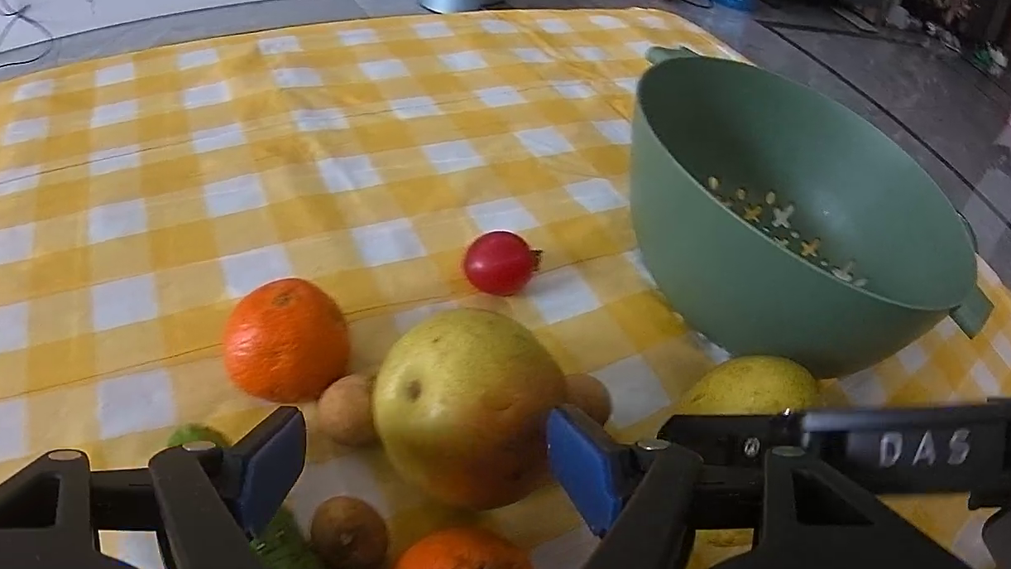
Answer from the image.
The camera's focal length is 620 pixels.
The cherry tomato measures 30 mm across.
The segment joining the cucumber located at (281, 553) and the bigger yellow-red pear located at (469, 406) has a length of 65 mm.
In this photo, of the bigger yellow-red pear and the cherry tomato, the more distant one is the cherry tomato.
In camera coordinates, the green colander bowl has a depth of 229 mm.
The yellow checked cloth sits 302 mm from the camera.
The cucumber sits 149 mm from the camera.
